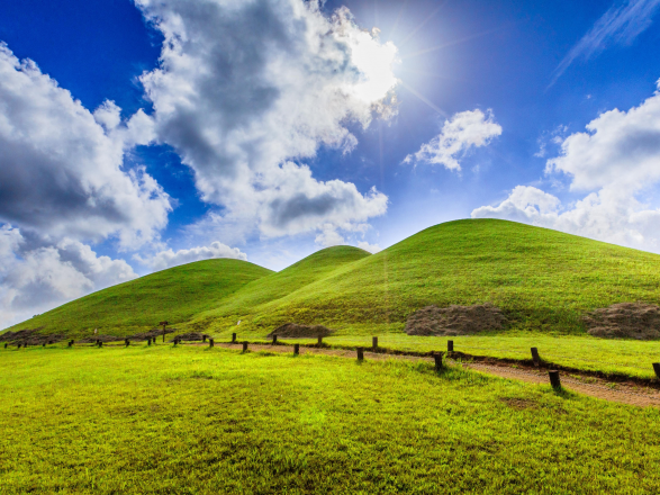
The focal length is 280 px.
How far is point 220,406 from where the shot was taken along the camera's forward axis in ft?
34.9

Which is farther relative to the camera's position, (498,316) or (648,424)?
(498,316)

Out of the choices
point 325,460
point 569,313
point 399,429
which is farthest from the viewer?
point 569,313

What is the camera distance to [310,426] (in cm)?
860

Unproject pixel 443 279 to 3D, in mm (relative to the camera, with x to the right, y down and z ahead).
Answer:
(18812, 5448, 44507)

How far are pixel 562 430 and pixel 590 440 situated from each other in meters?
0.68

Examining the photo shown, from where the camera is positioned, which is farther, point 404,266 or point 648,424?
point 404,266

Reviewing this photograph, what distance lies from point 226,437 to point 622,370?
17.7m

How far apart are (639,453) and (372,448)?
22.8 feet

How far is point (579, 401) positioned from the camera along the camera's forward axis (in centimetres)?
987

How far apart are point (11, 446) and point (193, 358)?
13.2 meters

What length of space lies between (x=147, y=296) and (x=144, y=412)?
83807mm

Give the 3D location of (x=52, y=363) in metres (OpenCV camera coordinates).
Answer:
(-23.39, 9.96, 24.90)

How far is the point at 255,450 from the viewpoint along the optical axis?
296 inches

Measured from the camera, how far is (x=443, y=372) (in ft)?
44.9

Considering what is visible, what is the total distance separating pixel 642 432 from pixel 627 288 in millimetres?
37724

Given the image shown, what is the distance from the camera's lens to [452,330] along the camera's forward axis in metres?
30.0

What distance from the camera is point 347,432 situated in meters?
8.28

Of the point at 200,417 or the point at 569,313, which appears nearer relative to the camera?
the point at 200,417

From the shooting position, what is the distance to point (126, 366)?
20.0 meters

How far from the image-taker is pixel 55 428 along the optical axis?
9770 millimetres

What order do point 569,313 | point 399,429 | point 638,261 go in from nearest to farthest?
1. point 399,429
2. point 569,313
3. point 638,261

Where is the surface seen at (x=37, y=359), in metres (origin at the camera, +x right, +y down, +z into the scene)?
(-28.65, 11.15, 29.06)
